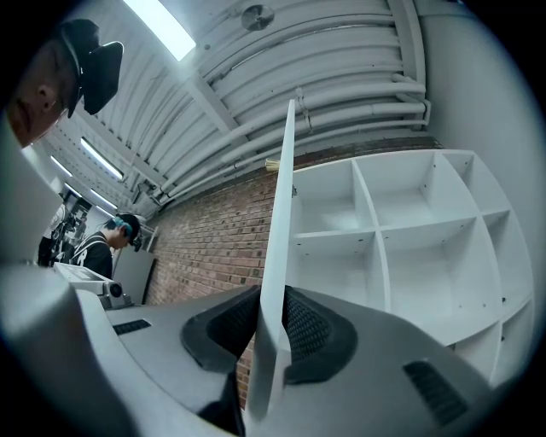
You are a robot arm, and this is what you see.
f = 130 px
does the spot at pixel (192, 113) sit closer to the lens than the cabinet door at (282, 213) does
no
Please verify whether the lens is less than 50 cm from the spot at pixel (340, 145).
no
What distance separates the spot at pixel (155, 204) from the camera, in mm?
about 2262 mm
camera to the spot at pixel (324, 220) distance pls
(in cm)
about 62.8 cm
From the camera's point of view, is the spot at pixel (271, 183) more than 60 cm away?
yes
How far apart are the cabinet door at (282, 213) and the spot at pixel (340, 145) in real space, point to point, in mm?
about 1250 mm
